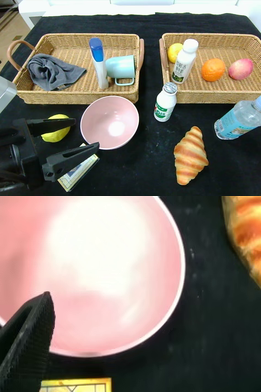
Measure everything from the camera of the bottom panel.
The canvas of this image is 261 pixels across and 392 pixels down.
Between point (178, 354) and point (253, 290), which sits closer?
point (178, 354)

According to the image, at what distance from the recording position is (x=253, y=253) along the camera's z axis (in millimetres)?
313

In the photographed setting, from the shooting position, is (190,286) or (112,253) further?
(190,286)

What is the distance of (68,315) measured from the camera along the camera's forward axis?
244 millimetres

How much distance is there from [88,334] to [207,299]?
0.136 metres

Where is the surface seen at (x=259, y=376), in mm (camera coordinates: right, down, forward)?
(131, 83, 291)

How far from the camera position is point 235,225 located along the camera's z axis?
32.1 cm

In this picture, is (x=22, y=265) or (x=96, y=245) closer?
(x=22, y=265)

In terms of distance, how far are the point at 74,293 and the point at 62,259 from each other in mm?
32

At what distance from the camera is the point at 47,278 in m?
0.251

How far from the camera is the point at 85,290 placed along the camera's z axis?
0.258 m

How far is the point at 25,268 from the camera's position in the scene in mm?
242

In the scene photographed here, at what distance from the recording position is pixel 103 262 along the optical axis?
0.266 m

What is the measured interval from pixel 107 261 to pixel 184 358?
0.373 ft

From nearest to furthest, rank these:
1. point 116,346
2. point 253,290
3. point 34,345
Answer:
point 34,345, point 116,346, point 253,290

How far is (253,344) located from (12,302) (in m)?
0.234

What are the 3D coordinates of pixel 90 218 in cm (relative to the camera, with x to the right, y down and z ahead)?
(-3.5, -6.5, 26.1)

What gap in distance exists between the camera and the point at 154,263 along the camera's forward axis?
24.6cm

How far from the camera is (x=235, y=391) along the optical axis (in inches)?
10.88

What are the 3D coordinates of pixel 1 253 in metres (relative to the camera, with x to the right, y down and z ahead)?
(-0.095, -0.030, 0.222)

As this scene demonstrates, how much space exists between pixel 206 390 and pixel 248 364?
5.7 centimetres

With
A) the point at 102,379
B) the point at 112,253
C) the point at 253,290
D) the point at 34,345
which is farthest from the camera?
the point at 253,290

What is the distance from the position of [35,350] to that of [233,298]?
25.8 centimetres
